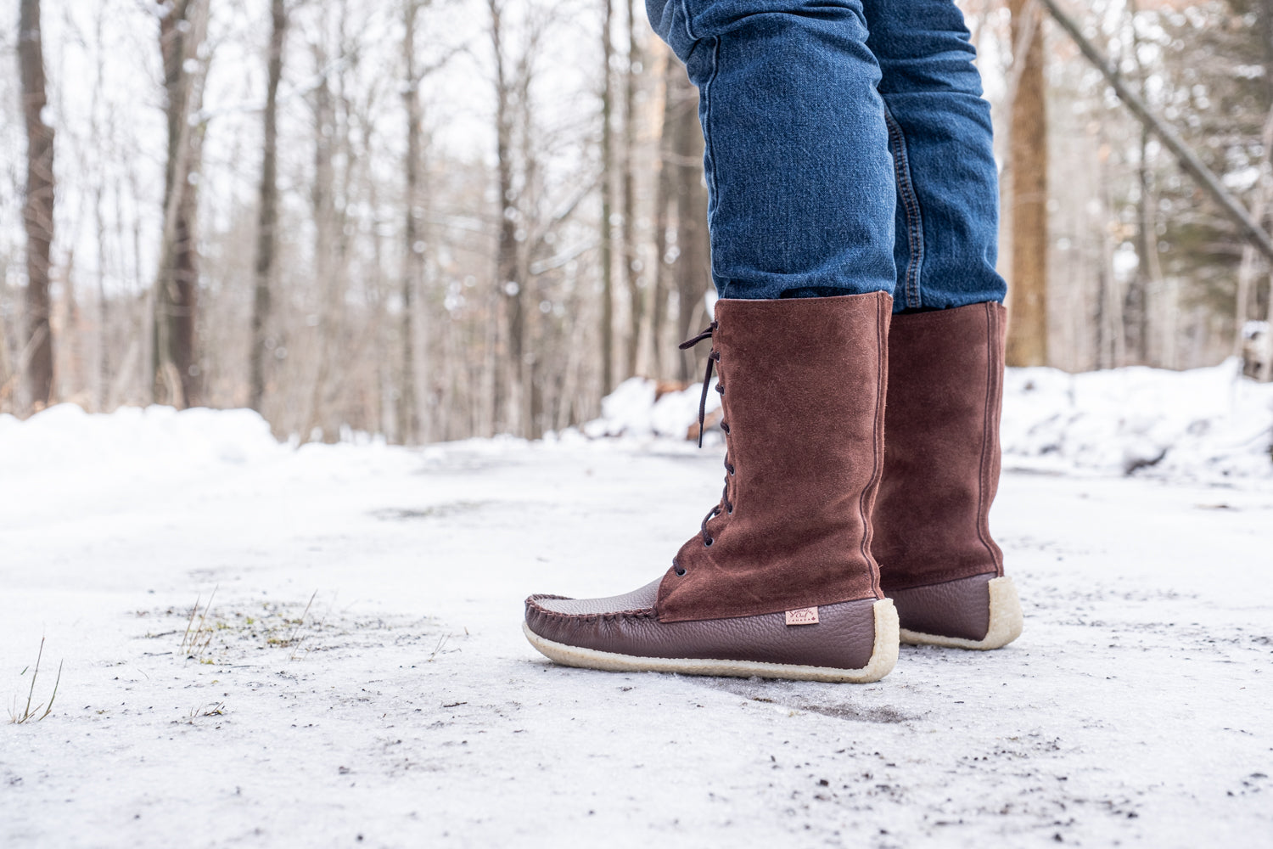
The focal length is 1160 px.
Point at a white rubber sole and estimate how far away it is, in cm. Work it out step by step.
Pixel: (738, 667)
Edge pixels: (540, 652), (896, 657)
Size in the image = √((896 - 540)² + (657 - 652)²) = 356 px
True size ≈ 27.0 cm
Depth = focal length · true size / size in the image = 1160 · 27.0 / 356 = 88.0 cm
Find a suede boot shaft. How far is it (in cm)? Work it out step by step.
Pixel: (792, 461)
Edge pixels: (756, 614), (827, 298)
Size in the image = √((827 - 756)² + (614 - 298)²) = 324 px
True size ≈ 24.5 cm
Depth = focal length · true size / size in the image = 1160 · 24.5 / 324 = 87.7 cm
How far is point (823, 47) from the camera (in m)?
0.872
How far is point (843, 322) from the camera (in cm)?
86.8
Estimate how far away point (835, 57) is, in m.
0.874
